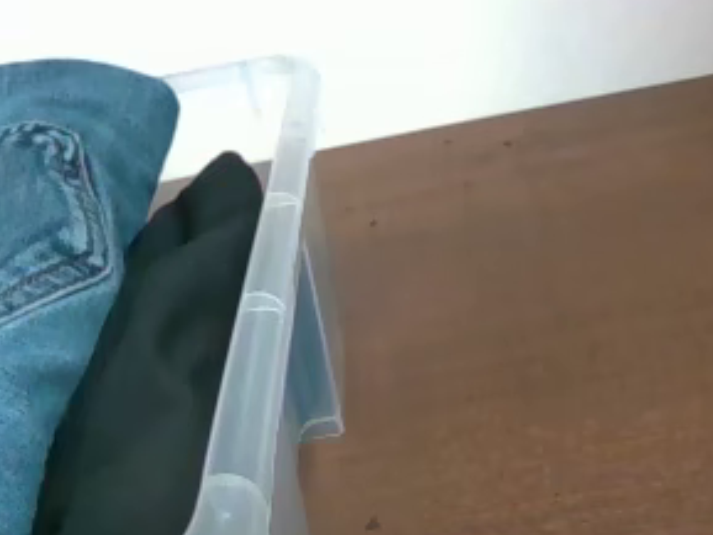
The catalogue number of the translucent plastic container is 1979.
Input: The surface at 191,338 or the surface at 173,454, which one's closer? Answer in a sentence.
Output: The surface at 173,454 is closest.
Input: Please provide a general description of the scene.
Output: A translucent plastic container holding a blue denim item and a black piece of fabric occupies the left side of the view. It rests on a brown surface with a few small dark specks, and a bright, pale area lies behind it.
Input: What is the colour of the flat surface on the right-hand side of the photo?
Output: Brown
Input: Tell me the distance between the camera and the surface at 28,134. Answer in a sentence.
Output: I'd estimate 11.0 in.
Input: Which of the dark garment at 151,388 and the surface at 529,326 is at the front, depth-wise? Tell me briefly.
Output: The dark garment at 151,388, by the look of it.
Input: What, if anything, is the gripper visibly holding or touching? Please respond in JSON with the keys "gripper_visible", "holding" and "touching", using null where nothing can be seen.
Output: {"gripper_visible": false, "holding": null, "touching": null}
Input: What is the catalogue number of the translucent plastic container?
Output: 1979
